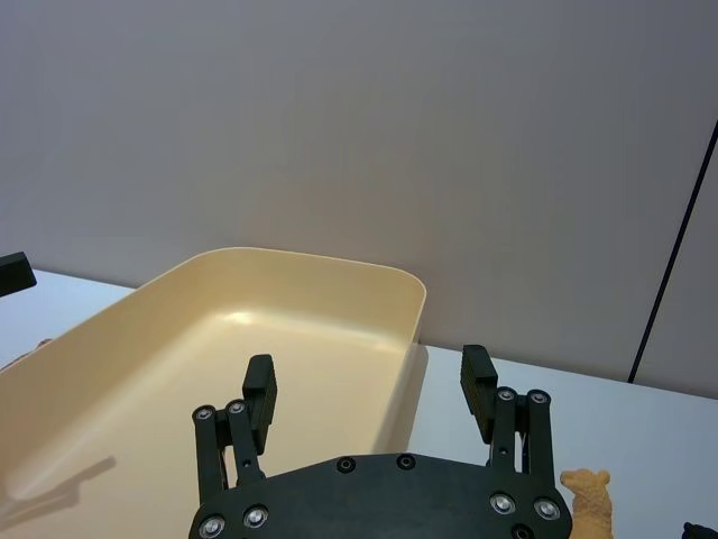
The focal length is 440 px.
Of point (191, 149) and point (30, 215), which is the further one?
point (30, 215)

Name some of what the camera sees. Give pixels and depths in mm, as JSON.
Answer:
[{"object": "tan toy animal", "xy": [588, 502], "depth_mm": 231}]

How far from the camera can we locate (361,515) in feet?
0.336

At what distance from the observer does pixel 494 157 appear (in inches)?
14.21

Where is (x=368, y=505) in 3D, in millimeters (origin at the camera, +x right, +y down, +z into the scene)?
(3, 56, 105)

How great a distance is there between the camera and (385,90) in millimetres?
363

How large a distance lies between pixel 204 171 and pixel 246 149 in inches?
2.22

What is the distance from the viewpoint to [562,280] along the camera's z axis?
389 millimetres

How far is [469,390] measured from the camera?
16.5 centimetres

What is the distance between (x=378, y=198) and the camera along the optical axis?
0.409 m

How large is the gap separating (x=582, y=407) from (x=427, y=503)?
1.086 feet

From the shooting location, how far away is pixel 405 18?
334 mm

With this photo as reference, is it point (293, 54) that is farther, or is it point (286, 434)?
point (293, 54)

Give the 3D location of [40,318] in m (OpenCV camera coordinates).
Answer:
(-0.350, 0.053, 0.483)

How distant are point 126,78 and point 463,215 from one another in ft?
1.153

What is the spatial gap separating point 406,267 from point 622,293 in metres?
0.189

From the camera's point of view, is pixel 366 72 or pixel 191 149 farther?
pixel 191 149

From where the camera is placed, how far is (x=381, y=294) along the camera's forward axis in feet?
1.440
